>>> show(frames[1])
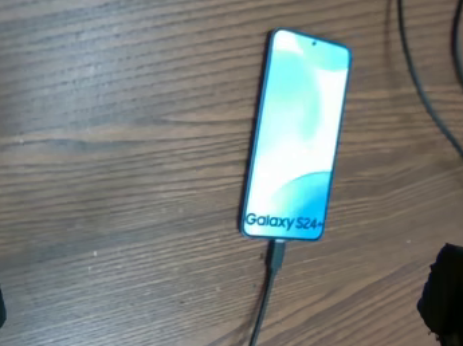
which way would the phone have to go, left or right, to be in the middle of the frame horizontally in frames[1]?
left

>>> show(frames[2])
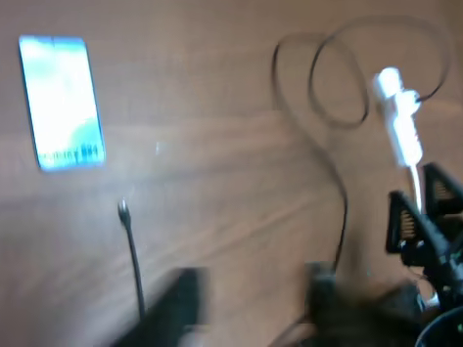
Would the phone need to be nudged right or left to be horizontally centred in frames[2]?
right

